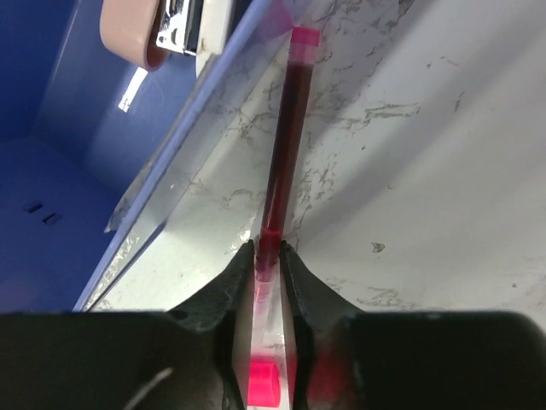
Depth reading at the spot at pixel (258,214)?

around 147 millimetres

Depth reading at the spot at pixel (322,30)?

around 114 millimetres

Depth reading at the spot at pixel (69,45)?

around 131 millimetres

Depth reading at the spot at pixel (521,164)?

around 120 millimetres

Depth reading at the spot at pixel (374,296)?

around 153 millimetres

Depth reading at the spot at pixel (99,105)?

around 139 millimetres

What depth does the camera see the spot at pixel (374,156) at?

around 128 millimetres

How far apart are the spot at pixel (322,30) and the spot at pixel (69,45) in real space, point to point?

around 99 millimetres

